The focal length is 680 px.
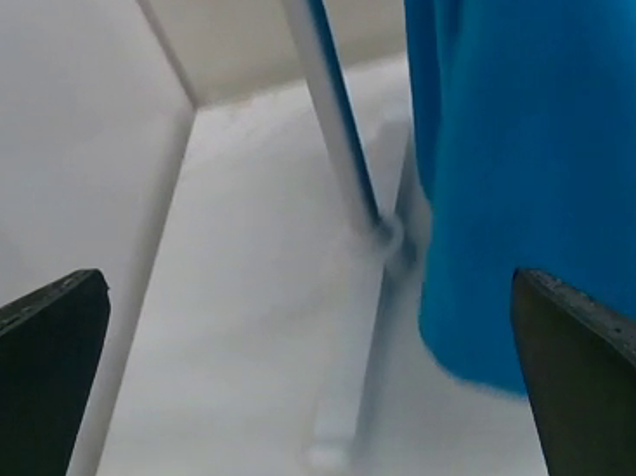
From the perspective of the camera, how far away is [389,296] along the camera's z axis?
513 mm

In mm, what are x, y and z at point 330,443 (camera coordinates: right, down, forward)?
(8, 131, 437)

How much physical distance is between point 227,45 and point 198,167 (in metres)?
0.168

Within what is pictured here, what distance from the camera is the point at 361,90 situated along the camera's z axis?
70.5 centimetres

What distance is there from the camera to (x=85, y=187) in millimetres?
575

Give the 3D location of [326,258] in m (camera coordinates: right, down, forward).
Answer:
(0.007, 0.016, 0.558)

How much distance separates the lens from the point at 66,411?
13.1 centimetres

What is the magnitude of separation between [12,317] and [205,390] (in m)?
0.407

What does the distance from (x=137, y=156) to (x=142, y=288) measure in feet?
0.467

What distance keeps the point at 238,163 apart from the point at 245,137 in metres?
0.042

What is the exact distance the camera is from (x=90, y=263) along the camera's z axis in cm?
56.1

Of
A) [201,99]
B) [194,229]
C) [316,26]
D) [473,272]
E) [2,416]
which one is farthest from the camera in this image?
[201,99]

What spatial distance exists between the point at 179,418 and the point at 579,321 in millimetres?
430

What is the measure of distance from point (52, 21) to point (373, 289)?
0.353 m

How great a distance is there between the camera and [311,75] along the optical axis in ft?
1.344

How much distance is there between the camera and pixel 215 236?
62.0 cm

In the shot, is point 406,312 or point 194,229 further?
point 194,229

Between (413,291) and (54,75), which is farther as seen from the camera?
(54,75)

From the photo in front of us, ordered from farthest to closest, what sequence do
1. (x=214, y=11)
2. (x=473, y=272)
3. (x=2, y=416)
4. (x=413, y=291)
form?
(x=214, y=11), (x=413, y=291), (x=473, y=272), (x=2, y=416)

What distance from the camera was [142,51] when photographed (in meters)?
0.727

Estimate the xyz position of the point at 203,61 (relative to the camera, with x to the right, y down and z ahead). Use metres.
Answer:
(-0.135, -0.209, 0.792)

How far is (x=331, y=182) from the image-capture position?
2.032ft

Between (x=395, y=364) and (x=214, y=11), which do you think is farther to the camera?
(x=214, y=11)
